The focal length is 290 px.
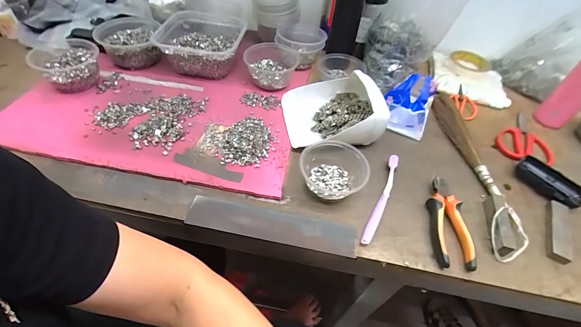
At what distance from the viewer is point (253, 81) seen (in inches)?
24.23

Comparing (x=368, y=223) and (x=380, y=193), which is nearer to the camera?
(x=368, y=223)

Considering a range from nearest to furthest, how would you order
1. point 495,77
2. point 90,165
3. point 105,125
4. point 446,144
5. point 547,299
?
point 547,299 → point 90,165 → point 105,125 → point 446,144 → point 495,77

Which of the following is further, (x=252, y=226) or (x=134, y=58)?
(x=134, y=58)

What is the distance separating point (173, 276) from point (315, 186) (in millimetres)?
238

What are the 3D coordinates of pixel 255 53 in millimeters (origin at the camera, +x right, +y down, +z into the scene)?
(-86, -269, 703)

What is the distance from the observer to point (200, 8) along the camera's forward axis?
743mm

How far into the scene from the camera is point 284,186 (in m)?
0.468

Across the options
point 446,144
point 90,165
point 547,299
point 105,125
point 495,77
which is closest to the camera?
point 547,299

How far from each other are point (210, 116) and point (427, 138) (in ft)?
1.431

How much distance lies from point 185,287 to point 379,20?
2.150 ft

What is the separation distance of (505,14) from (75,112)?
109.8 cm

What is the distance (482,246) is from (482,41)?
2.397 ft

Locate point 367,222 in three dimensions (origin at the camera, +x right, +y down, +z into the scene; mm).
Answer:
(117, 90, 440)

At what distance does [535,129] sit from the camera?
0.635m

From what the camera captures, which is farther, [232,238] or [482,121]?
[482,121]

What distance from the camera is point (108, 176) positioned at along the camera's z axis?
461 millimetres

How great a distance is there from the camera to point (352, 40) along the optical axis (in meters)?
0.739

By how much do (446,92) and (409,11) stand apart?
20.3 centimetres

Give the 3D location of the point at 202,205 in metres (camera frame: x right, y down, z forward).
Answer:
(-0.133, 0.063, 0.436)

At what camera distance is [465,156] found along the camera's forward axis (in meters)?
0.543

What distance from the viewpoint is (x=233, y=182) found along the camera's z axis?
1.500 feet

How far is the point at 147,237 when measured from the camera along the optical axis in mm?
296
